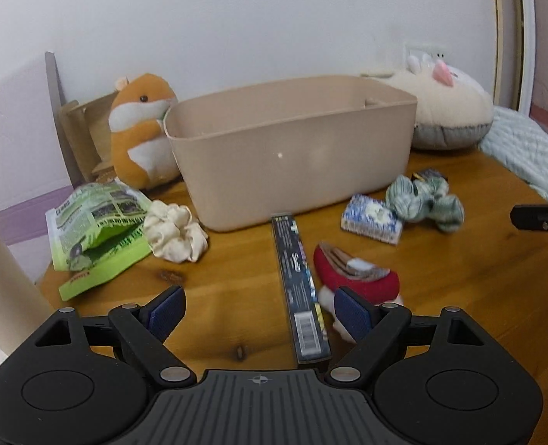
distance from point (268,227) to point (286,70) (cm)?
Around 40.0 cm
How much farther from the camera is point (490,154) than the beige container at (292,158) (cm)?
Around 18.0 cm
